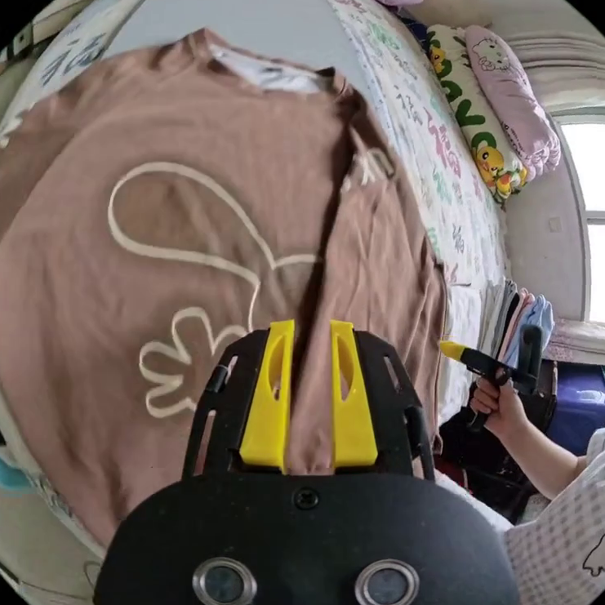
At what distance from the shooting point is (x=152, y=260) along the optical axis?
14.1 cm

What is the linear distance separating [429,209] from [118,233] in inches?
17.15

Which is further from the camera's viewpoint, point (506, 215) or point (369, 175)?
point (506, 215)

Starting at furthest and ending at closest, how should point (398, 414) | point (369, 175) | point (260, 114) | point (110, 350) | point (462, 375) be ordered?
point (462, 375), point (369, 175), point (260, 114), point (110, 350), point (398, 414)

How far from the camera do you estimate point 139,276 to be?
13.7 centimetres

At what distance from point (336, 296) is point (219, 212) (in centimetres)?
12.8

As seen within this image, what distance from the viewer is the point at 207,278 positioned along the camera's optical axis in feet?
0.53

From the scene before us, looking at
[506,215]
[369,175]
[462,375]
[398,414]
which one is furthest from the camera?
[506,215]

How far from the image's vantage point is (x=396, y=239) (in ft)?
0.89

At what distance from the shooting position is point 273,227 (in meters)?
0.19

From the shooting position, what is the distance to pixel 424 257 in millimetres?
302

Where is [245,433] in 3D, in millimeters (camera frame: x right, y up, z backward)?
(-19, -42, -65)

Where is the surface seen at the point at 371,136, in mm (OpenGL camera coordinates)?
(86, 216, -244)

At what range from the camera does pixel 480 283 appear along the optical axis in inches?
20.80

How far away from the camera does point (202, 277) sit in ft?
0.52

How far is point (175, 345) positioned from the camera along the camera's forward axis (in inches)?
5.78

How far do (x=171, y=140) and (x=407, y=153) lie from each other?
1.180 feet

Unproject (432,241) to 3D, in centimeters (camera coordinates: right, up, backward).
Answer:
(22.5, 11.0, -35.4)

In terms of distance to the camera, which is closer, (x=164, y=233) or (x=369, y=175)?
(x=164, y=233)

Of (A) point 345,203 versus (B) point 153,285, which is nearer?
(B) point 153,285

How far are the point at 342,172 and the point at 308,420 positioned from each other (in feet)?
0.85

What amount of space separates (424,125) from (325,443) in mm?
623

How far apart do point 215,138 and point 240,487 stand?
223 mm
